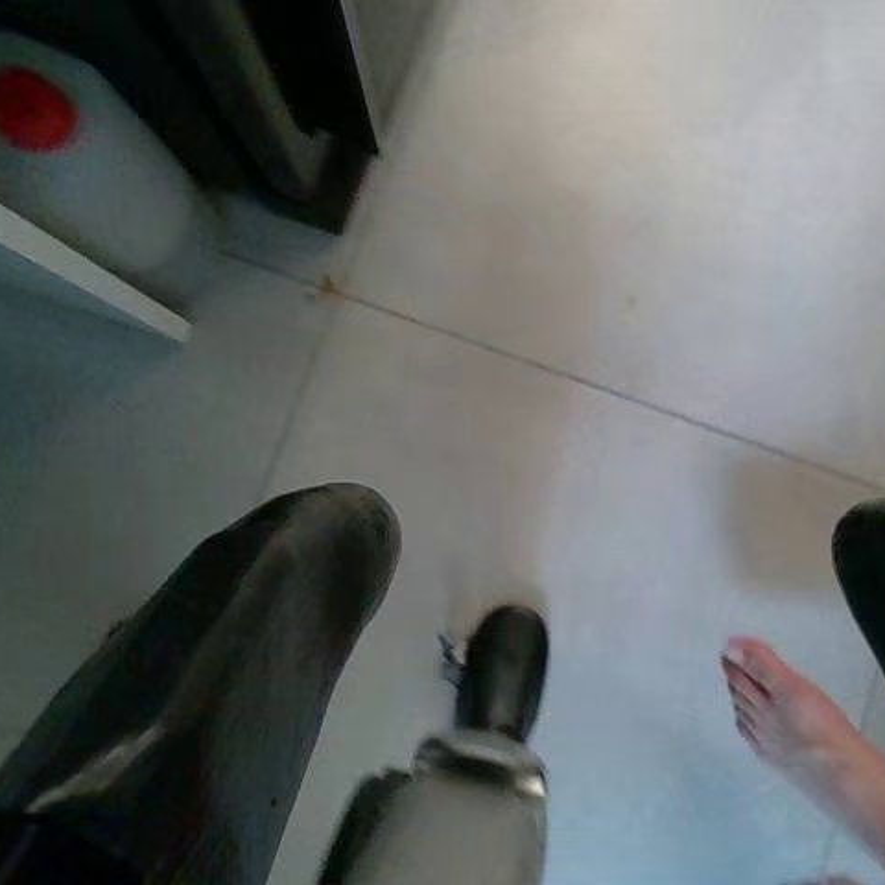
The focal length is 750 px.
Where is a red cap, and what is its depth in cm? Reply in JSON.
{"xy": [35, 111], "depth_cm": 42.5}
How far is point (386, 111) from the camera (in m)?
0.62
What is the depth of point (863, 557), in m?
0.10
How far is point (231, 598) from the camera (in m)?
0.07
